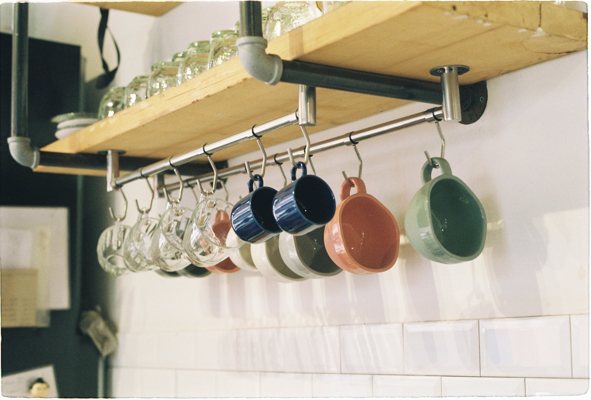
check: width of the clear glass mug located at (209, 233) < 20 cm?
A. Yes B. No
A. Yes

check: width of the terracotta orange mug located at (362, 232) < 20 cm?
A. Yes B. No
A. Yes

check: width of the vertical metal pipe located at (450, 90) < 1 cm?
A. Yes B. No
B. No

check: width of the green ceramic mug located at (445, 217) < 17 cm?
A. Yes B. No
A. Yes

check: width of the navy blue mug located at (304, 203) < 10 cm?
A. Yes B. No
A. Yes

